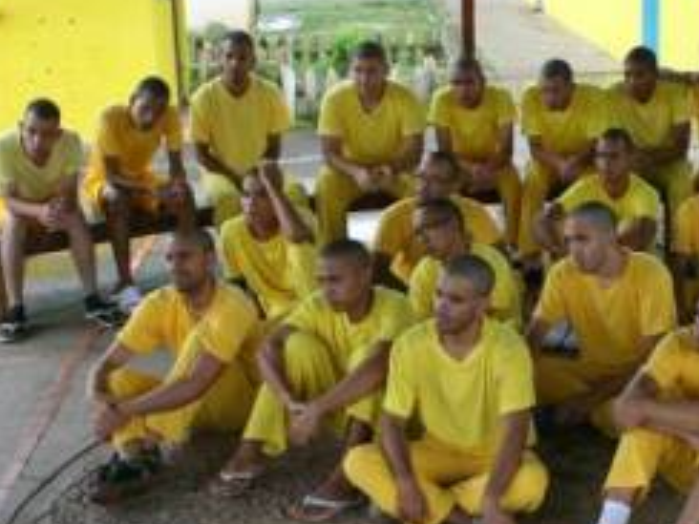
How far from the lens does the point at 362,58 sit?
9025 mm

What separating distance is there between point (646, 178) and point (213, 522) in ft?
13.7

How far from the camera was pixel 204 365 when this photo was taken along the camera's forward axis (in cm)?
634

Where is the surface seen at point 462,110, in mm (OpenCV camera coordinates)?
(667, -887, 9230)

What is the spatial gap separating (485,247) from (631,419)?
6.61 feet

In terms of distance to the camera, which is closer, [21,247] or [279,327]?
[279,327]

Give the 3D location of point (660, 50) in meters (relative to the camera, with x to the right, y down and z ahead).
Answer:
(3.58, -2.46, 17.97)

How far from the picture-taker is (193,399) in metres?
6.38

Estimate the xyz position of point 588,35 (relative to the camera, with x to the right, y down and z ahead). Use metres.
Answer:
(3.53, -3.34, 23.11)

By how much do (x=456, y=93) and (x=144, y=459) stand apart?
11.8 ft

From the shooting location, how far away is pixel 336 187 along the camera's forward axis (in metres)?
9.17

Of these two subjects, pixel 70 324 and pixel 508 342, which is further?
pixel 70 324

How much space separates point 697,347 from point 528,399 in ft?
2.07

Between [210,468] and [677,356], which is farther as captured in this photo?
[210,468]

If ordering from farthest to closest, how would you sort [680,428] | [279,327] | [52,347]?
[52,347]
[279,327]
[680,428]

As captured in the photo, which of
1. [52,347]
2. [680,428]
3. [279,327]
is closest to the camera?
[680,428]

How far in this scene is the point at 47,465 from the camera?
22.3ft

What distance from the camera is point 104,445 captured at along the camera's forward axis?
22.8ft

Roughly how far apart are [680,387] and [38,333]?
447cm

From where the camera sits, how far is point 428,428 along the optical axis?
5772 mm

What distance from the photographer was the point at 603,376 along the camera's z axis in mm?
6527

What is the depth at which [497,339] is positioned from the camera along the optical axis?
5.63 metres

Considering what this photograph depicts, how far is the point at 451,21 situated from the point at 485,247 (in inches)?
722
